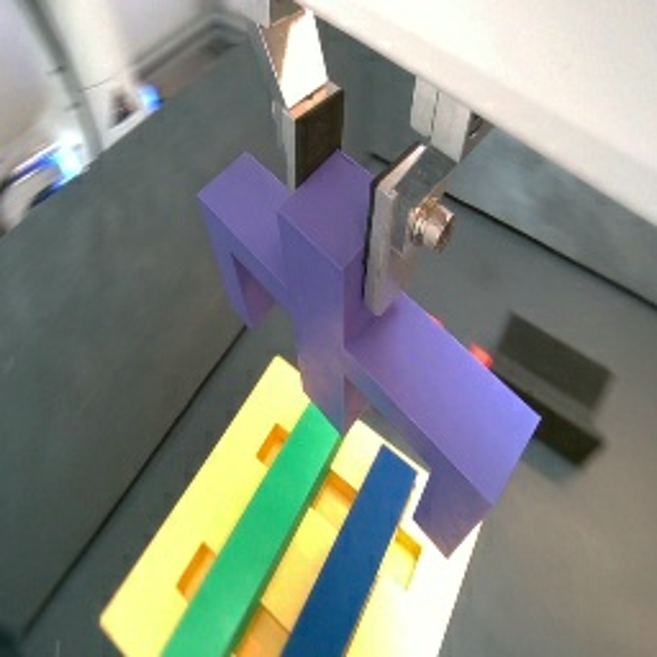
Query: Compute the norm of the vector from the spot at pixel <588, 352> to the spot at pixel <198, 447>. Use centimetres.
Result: about 47.8 cm
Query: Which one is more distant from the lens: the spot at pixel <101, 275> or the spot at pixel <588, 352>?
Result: the spot at pixel <588, 352>
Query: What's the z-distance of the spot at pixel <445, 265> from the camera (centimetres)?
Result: about 56.4 cm
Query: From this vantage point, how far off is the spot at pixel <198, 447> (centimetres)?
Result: about 43.9 cm
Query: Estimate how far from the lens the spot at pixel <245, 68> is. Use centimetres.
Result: about 51.7 cm
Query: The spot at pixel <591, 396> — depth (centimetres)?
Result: about 45.2 cm
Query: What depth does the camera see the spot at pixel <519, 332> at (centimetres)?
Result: about 47.7 cm
